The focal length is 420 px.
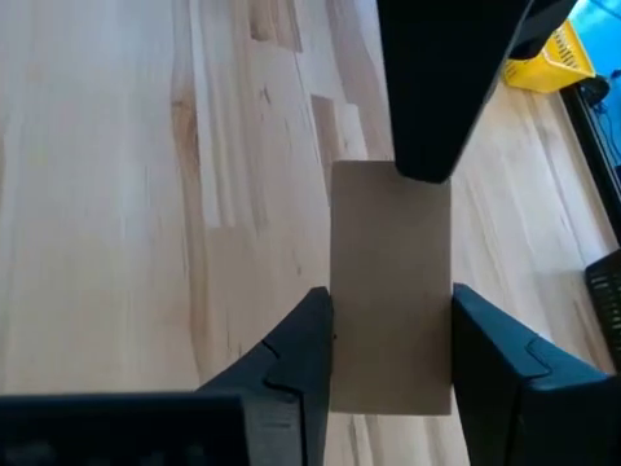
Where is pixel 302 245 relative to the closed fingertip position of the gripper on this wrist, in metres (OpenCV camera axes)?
(-0.025, -0.011, 0.171)

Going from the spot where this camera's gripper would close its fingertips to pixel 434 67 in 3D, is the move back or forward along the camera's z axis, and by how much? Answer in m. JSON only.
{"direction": "back", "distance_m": 0.029}

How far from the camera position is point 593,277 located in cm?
41.2

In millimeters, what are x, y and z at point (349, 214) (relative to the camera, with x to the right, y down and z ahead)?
(10, -4, 100)

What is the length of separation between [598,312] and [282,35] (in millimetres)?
406

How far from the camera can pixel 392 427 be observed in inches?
10.30

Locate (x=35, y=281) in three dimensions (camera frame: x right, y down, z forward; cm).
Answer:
(-12.8, 2.3, 20.6)

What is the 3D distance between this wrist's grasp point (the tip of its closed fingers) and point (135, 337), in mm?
155

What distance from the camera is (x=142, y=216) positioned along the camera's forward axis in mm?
239

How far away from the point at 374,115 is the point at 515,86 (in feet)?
0.816

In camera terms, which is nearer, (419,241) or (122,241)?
(419,241)

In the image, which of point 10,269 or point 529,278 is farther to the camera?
point 529,278

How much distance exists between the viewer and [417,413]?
9.7 centimetres

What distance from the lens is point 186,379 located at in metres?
0.219

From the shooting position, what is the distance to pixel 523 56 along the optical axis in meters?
0.176

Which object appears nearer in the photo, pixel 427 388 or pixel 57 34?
pixel 427 388

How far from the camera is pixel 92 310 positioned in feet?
0.695

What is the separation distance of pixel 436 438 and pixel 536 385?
0.819 feet

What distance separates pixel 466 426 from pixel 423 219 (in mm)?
45

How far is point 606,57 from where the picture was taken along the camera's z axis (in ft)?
10.646

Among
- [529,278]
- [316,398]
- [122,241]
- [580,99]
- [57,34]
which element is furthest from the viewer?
[580,99]

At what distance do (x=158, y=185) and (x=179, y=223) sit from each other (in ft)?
0.082

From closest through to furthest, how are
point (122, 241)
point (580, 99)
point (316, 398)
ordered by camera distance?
1. point (316, 398)
2. point (122, 241)
3. point (580, 99)

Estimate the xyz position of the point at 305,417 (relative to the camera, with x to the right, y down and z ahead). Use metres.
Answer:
(-0.001, 0.033, 0.075)

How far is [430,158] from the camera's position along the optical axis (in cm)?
8.4

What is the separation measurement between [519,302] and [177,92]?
0.321 metres

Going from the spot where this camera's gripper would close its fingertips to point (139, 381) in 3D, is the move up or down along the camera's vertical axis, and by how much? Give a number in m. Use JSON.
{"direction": "down", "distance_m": 0.053}
